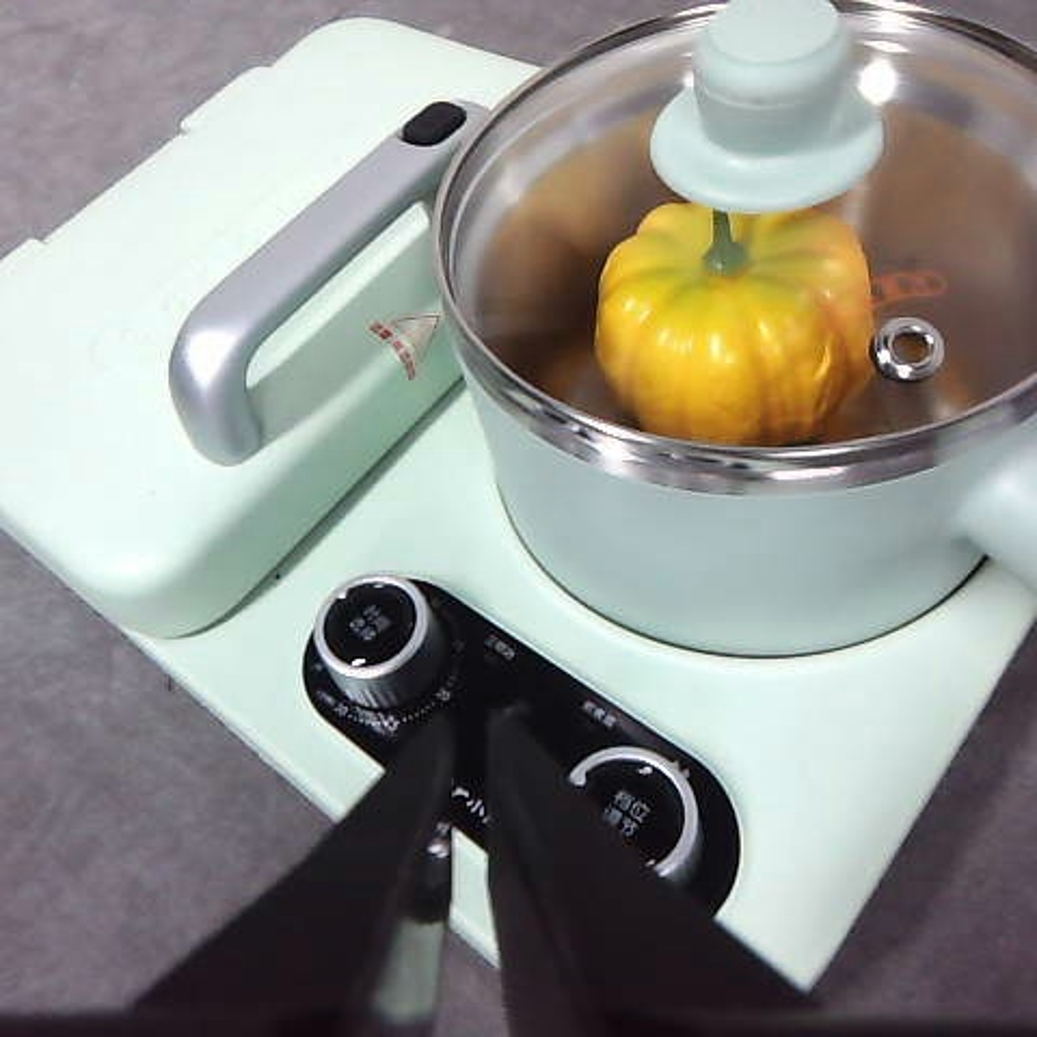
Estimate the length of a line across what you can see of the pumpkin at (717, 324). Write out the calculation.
True size: about 7.7 cm
Edge pixels: (598, 318), (872, 332)
Apparent size = sqrt((872 - 598)^2 + (332 - 318)^2) = 274 px
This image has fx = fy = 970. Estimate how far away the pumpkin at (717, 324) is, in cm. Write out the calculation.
Depth = focal length * true size / apparent size = 970 * 7.7 / 274 = 27.3 cm
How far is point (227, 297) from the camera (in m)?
0.28
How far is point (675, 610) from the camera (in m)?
0.25
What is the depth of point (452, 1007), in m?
0.28
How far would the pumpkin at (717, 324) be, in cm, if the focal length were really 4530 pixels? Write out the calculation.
Depth = focal length * true size / apparent size = 4530 * 7.7 / 274 = 127.3 cm
